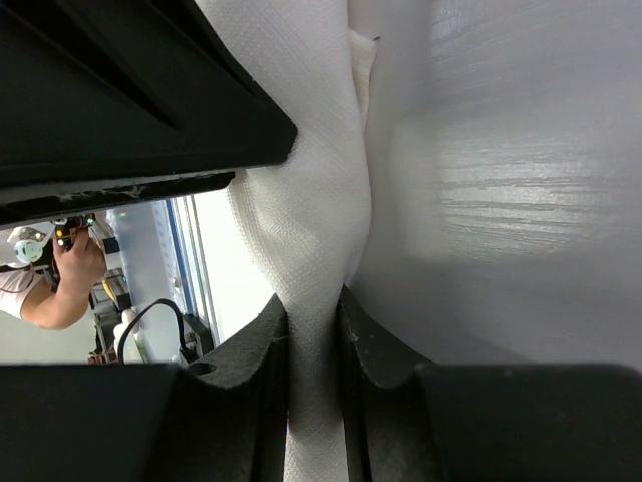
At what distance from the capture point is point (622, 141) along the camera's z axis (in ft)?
0.220

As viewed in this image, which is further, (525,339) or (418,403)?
(525,339)

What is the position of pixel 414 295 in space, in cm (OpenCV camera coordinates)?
(2.9, 1.6, 11.8)

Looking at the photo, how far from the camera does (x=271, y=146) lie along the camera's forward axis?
0.104 metres

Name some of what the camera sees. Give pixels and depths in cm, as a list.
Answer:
- napkin (311, 151): 11.5 cm

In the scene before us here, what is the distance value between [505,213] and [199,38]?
81 millimetres

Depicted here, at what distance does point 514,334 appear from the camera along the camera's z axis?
9.3cm

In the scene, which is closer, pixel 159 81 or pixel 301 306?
pixel 159 81

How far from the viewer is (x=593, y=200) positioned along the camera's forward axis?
0.073m

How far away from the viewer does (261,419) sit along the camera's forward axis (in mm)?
75

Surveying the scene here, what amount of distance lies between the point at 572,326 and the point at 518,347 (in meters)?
0.015

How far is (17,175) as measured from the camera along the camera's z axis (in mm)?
60

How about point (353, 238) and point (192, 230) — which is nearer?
point (353, 238)

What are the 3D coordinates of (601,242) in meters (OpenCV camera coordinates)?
(0.053, 0.000, 0.073)

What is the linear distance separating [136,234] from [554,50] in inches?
21.78

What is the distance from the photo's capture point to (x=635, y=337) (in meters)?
0.072

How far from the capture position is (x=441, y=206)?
0.337 feet
